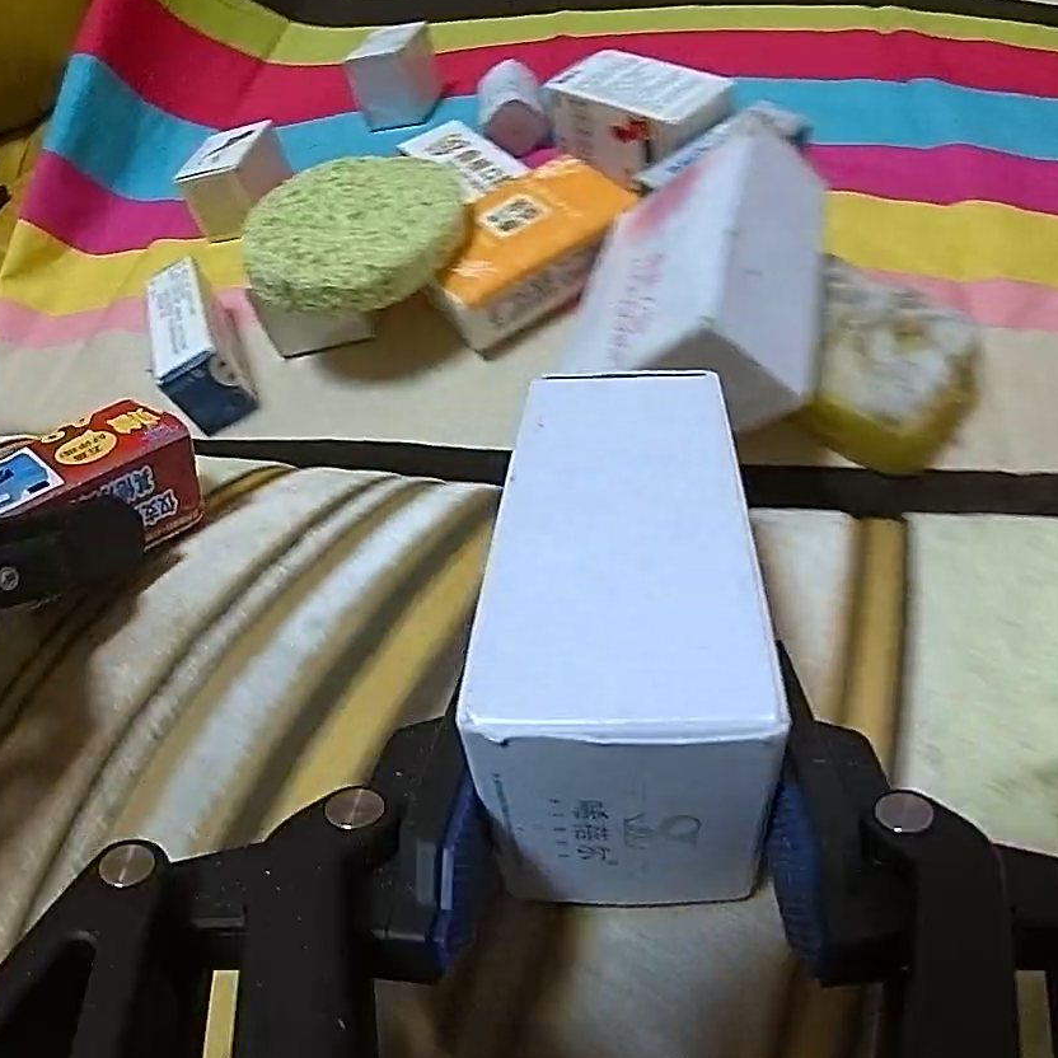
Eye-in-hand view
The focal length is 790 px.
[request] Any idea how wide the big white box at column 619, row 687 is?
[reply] about 3.7 centimeters
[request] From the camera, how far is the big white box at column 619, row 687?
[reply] about 8.6 centimeters
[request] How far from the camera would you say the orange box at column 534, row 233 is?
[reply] about 25.2 centimeters
